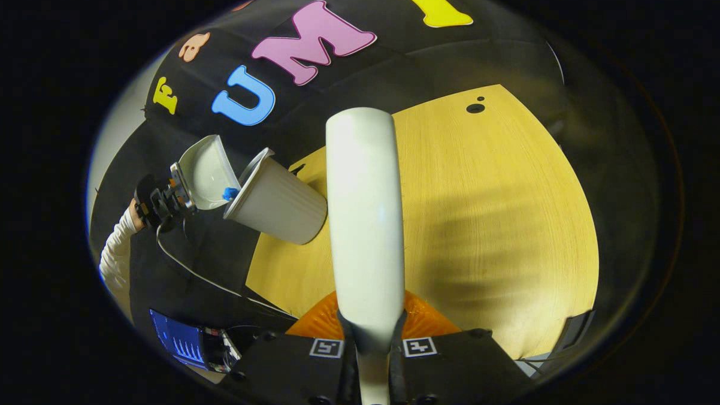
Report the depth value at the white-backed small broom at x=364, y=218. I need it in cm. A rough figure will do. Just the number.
10

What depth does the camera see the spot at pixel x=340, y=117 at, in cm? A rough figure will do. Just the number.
11

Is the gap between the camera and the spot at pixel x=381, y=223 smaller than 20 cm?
Yes.

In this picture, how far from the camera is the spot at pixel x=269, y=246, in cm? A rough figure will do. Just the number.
73

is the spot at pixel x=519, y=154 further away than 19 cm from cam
Yes.

